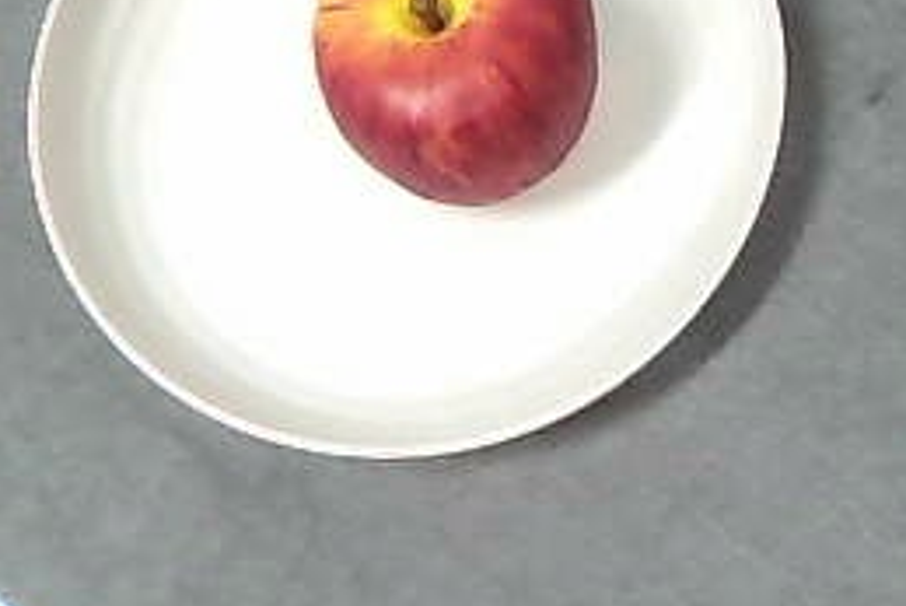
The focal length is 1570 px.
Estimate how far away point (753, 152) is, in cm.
40.8
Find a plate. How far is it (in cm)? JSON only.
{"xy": [323, 306], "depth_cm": 42.4}
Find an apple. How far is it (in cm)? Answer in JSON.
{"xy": [456, 40], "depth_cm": 37.3}
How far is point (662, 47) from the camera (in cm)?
42.7
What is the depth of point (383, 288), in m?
0.424
